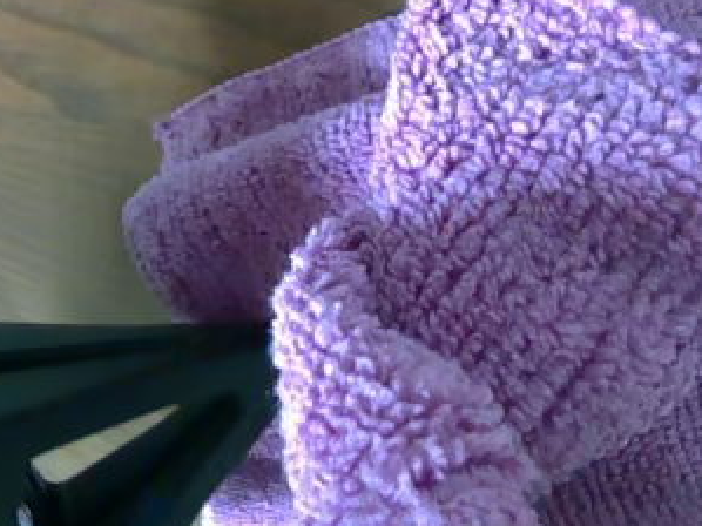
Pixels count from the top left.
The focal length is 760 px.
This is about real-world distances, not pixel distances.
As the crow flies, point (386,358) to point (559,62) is 47 millimeters.
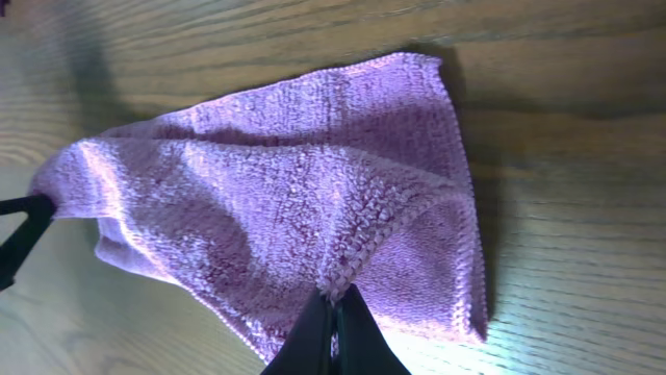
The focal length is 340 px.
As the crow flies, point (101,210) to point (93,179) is 21 millimeters.
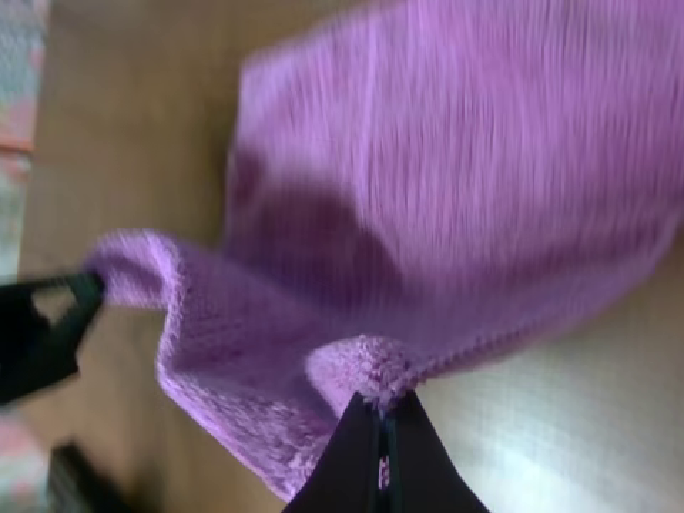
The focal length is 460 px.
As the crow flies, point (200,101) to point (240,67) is 61 millimeters.
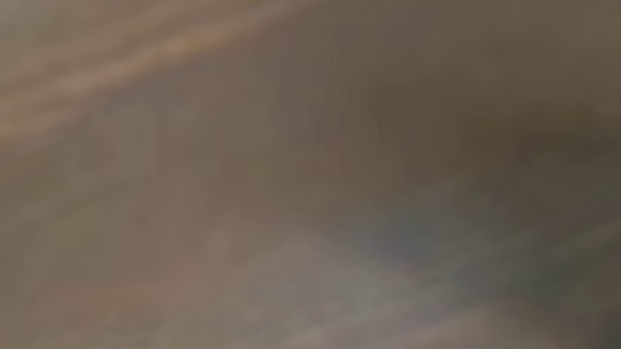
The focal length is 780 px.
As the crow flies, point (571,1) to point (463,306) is 145 millimeters.
